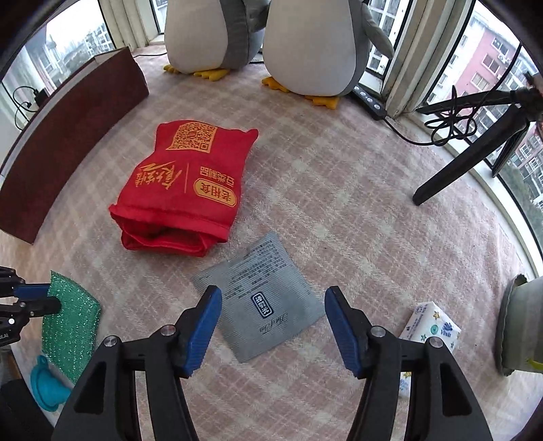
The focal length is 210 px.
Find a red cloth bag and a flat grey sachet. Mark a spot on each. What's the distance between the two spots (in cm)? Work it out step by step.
Red cloth bag: at (183, 187), depth ≈ 13.1 cm
Flat grey sachet: at (261, 295), depth ≈ 14.5 cm
Offset across the image ≈ 9.2 cm
Depth offset = 14.5 − 13.1 = 1.4 cm
Distance = √(offset across the image² + depth offset²) = √(9.2² + 1.4²) = 9.3 cm
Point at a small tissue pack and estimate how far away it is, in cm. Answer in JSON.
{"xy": [431, 326], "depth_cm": 11.3}
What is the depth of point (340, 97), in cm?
22.3
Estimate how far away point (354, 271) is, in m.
0.155
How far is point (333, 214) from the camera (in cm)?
17.0
